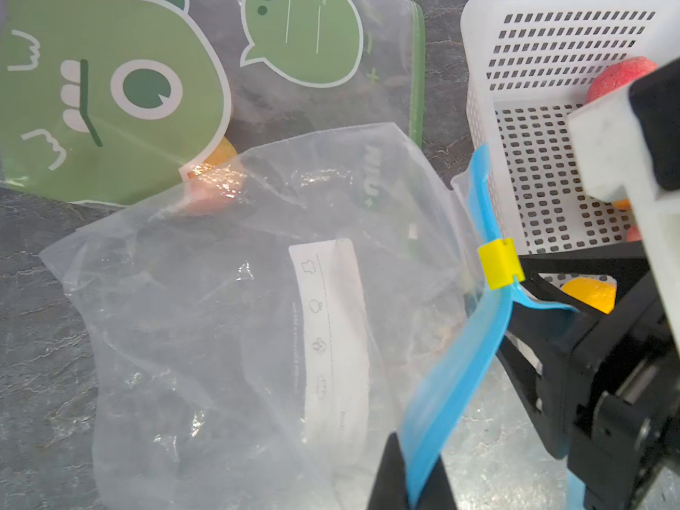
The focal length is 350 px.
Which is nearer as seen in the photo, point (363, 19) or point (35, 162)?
point (35, 162)

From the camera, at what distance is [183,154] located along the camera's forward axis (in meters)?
0.287

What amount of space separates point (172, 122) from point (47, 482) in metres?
0.274

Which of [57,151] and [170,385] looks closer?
[57,151]

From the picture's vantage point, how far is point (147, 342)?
0.325m

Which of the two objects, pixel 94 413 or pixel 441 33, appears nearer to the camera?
pixel 94 413

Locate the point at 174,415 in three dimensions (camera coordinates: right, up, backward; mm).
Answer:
(-131, -123, -314)

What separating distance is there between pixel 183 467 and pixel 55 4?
1.103 ft

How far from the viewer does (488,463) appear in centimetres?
30.2

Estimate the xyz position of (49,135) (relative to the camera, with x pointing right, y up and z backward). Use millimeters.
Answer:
(-199, 79, -285)

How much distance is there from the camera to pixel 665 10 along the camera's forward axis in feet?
0.918

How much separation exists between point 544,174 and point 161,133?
359mm

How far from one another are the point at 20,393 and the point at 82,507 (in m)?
0.097

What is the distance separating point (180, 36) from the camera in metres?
0.302

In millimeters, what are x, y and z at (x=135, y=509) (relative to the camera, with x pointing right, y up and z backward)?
(-155, -186, -305)

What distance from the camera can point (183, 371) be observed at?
12.49 inches

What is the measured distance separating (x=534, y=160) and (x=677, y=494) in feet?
1.139

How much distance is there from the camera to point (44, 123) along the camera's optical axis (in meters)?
0.284

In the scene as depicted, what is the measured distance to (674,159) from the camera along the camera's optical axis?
7.8cm

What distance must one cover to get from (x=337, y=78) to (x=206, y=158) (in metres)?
0.135

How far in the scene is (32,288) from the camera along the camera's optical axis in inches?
13.32
